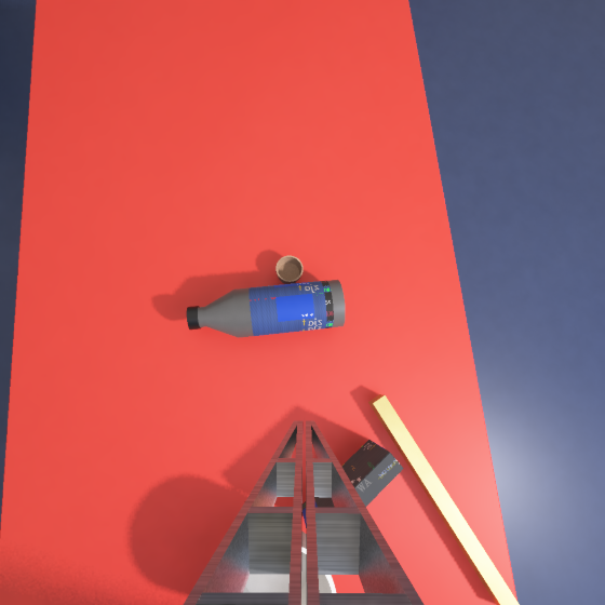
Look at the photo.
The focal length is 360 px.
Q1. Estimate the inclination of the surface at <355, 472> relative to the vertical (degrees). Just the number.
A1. 0

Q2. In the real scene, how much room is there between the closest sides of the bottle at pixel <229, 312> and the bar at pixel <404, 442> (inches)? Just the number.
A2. 4.1

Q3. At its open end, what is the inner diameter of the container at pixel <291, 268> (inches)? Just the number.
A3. 1.3

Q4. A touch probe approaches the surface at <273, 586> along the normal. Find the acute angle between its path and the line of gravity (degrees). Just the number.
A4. 0

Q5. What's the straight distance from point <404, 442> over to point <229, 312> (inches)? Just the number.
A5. 10.8

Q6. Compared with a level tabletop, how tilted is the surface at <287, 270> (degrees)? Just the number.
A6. 1

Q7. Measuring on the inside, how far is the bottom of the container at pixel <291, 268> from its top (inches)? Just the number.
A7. 0.8

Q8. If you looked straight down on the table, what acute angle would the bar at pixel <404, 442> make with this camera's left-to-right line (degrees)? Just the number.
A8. 58

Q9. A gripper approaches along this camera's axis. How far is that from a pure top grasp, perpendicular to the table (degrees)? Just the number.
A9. 13

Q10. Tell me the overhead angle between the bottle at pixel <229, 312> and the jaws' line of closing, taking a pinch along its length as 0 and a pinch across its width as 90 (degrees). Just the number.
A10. 7

